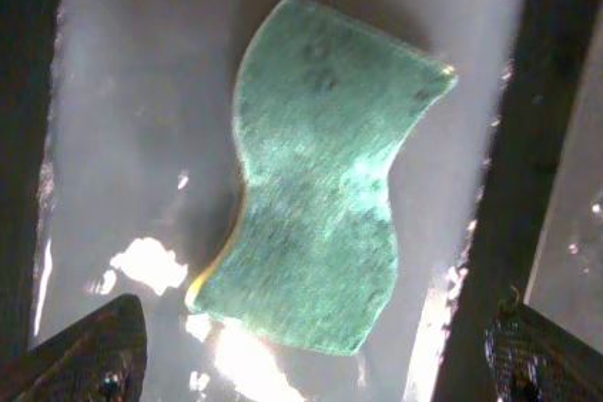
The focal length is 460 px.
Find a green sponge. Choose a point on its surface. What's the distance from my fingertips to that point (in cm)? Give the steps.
Where the fingertips would meet: pixel (314, 321), depth: about 9.5 cm
Green sponge: pixel (338, 87), depth: about 15.2 cm
Ahead = object depth - fingertip depth = 15.2 - 9.5 = 5.7 cm
Right of the fingertips: about 0.7 cm
Down from the fingertips: about -5.7 cm
Total distance = sqrt(ahead^2 + right^2 + down^2) = sqrt(5.7^2 + 0.7^2 + (-5.7)^2) = 8.1 cm
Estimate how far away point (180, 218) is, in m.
0.18
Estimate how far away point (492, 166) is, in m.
0.20
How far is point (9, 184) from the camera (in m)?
0.14
